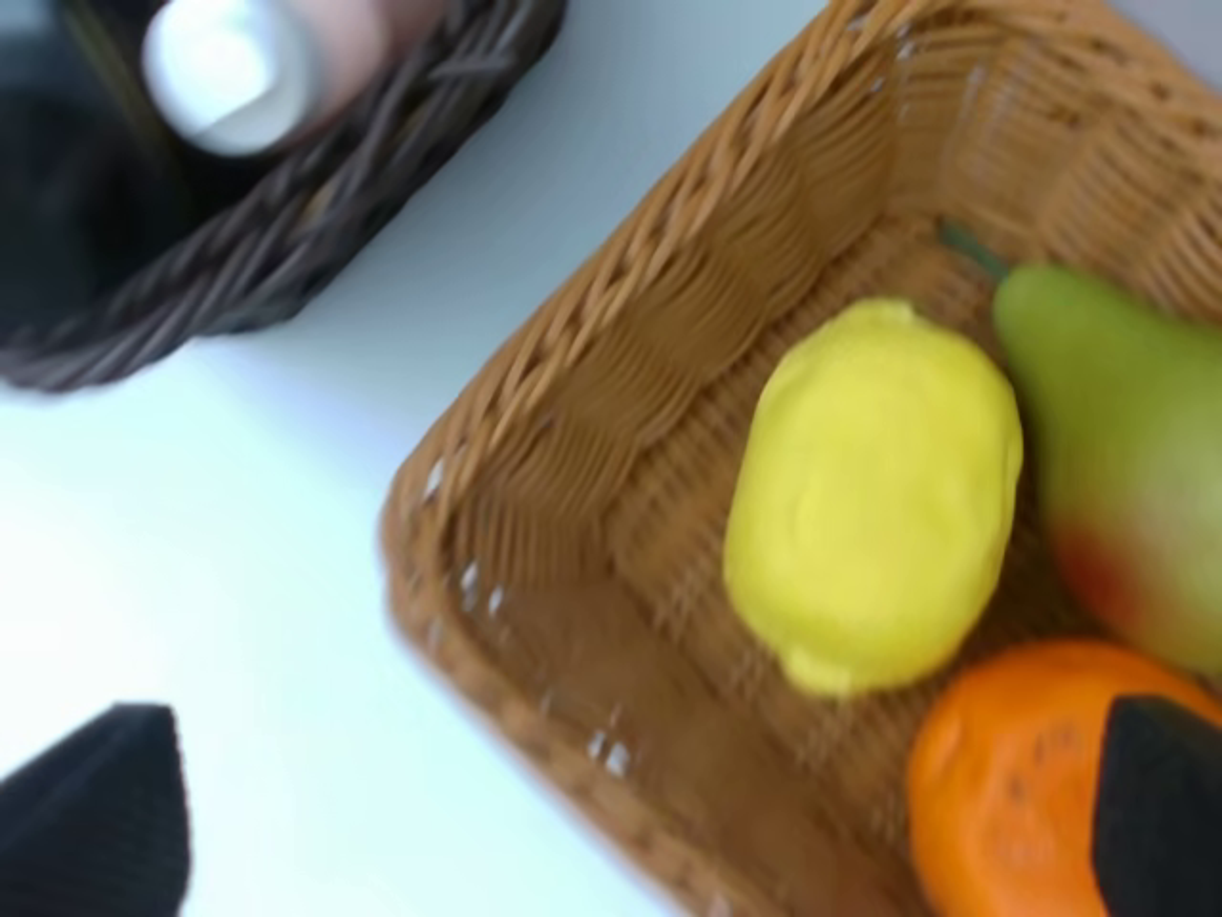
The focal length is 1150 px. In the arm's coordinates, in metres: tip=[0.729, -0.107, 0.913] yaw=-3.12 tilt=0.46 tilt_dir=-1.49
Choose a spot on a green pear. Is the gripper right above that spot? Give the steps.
Green pear: at (1117, 381)
Spot straight below the gripper: (647, 636)
Offset right in the picture: about 0.093 m
Offset up in the picture: about 0.054 m
Picture right, in the arm's axes = (cos(yaw), sin(yaw)) = (cos(-3.12), sin(-3.12)) = (-1.000, -0.022)
Picture up, in the arm's axes = (-sin(yaw), cos(yaw)) = (0.022, -1.000)
Move = offset right * picture right + offset up * picture up = 0.093 * (-1.000, -0.022) + 0.054 * (0.022, -1.000) = (-0.092, -0.056) m
Target = tip + move = (0.729, -0.107) + (-0.092, -0.056) = (0.637, -0.163) m
Distance to move = sqrt((-0.092)^2 + (-0.056)^2) = 0.108 m
Lined up (within 0.02 m)? 0.108 >= 0.02, so no
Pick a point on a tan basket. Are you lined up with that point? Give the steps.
Tan basket: at (558, 511)
Spot straight below the gripper: (647, 636)
Offset right in the picture: about -0.020 m
Offset up in the picture: about 0.030 m
Picture right, in the arm's axes = (cos(yaw), sin(yaw)) = (cos(-3.12), sin(-3.12)) = (-1.000, -0.022)
Picture up, in the arm's axes = (-sin(yaw), cos(yaw)) = (0.022, -1.000)
Move = offset right * picture right + offset up * picture up = -0.020 * (-1.000, -0.022) + 0.030 * (0.022, -1.000) = (0.021, -0.030) m
Target = tip + move = (0.729, -0.107) + (0.021, -0.030) = (0.750, -0.137) m
Distance to move = sqrt(0.021^2 + (-0.030)^2) = 0.037 m
Lined up (within 0.02 m)? 0.037 >= 0.02, so no
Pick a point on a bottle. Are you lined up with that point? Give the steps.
Bottle: at (243, 75)
Spot straight below the gripper: (647, 636)
Offset right in the picture: about -0.066 m
Offset up in the picture: about 0.100 m
Picture right, in the arm's axes = (cos(yaw), sin(yaw)) = (cos(-3.12), sin(-3.12)) = (-1.000, -0.022)
Picture up, in the arm's axes = (-sin(yaw), cos(yaw)) = (0.022, -1.000)
Move = offset right * picture right + offset up * picture up = -0.066 * (-1.000, -0.022) + 0.100 * (0.022, -1.000) = (0.068, -0.099) m
Target = tip + move = (0.729, -0.107) + (0.068, -0.099) = (0.797, -0.206) m
Distance to move = sqrt(0.068^2 + (-0.099)^2) = 0.120 m
Lined up (within 0.02 m)? 0.120 >= 0.02, so no
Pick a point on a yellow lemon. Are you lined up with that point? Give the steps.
Yellow lemon: at (871, 514)
Spot straight below the gripper: (647, 636)
Offset right in the picture: about 0.044 m
Offset up in the picture: about 0.028 m
Picture right, in the arm's axes = (cos(yaw), sin(yaw)) = (cos(-3.12), sin(-3.12)) = (-1.000, -0.022)
Picture up, in the arm's axes = (-sin(yaw), cos(yaw)) = (0.022, -1.000)
Move = offset right * picture right + offset up * picture up = 0.044 * (-1.000, -0.022) + 0.028 * (0.022, -1.000) = (-0.043, -0.029) m
Target = tip + move = (0.729, -0.107) + (-0.043, -0.029) = (0.686, -0.136) m
Distance to move = sqrt((-0.043)^2 + (-0.029)^2) = 0.052 m
Lined up (within 0.02 m)? 0.052 >= 0.02, so no
